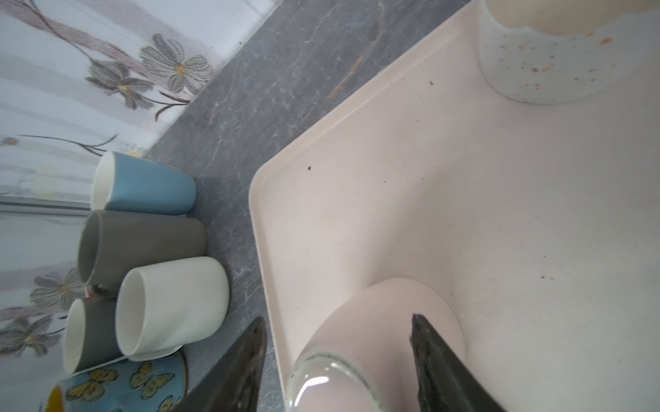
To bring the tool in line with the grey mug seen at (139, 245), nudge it left.
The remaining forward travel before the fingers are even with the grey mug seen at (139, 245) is 160 millimetres.
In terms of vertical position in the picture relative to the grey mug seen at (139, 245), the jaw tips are further down.
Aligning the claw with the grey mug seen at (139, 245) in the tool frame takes 229 millimetres left and 82 millimetres down.
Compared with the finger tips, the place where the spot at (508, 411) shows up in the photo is lower.
